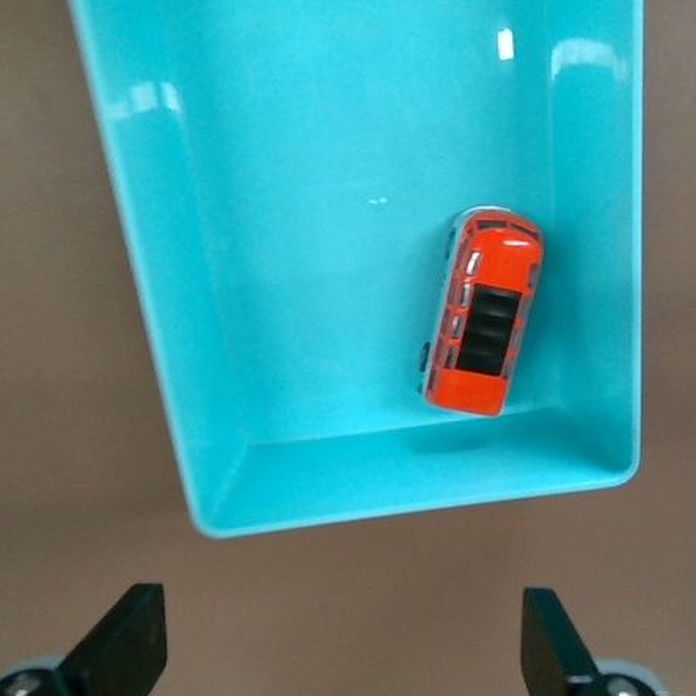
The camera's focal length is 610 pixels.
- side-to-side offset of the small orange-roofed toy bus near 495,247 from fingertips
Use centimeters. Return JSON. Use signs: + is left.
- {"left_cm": -7.1}
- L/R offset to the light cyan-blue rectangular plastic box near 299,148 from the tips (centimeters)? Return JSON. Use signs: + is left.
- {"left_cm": 4.0}
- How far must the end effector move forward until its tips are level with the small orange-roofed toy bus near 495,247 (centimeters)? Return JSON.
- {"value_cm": 18.4}
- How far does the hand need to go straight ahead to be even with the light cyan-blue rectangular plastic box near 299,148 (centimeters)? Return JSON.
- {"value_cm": 21.7}
